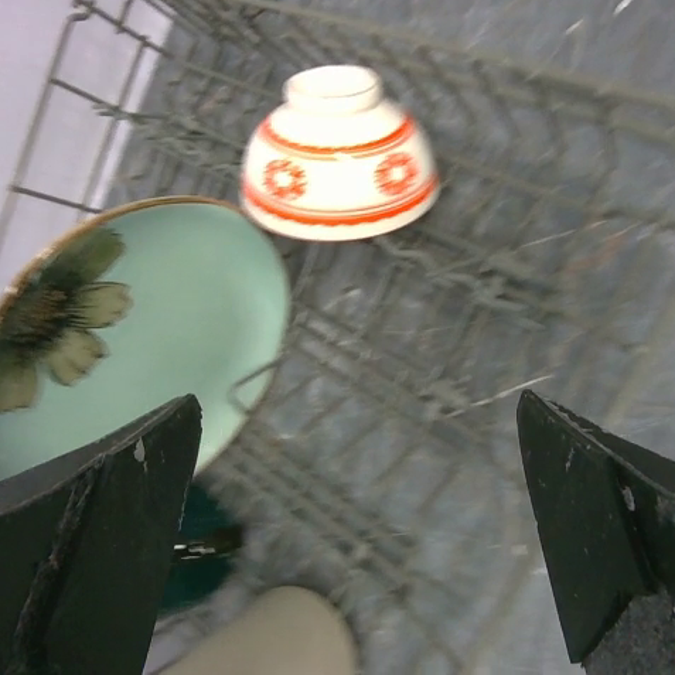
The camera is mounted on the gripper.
**Question:** With the camera turning leftward, would whatever is at the centre of the current view leave the shot earlier or later than the dark green mug?
**Answer:** Earlier

**Question:** I want a half-size crop that excludes the dark green mug. Which half do I discard, left or right?
**Answer:** Left

